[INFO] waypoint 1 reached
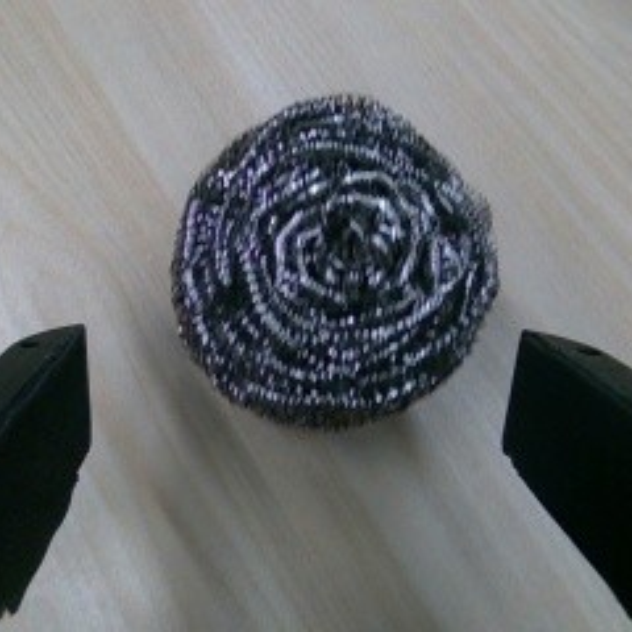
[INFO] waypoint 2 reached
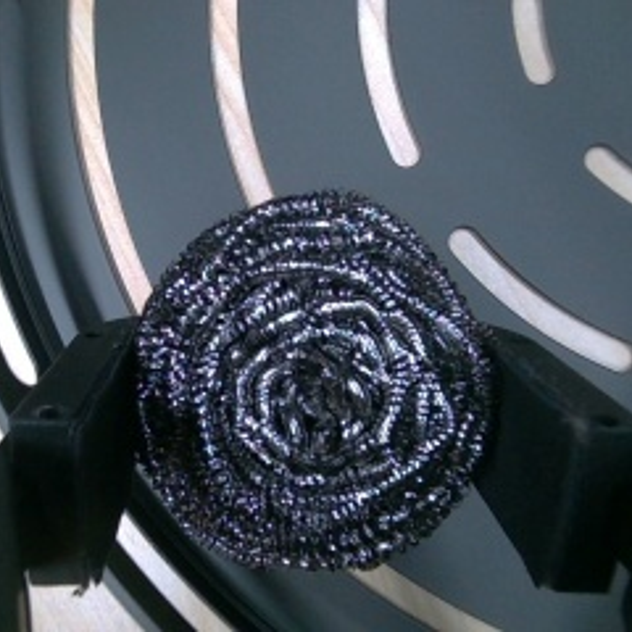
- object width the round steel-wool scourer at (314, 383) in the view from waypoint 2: 1.8 in.
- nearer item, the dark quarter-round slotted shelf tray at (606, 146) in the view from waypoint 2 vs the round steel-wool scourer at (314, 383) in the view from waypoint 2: The round steel-wool scourer.
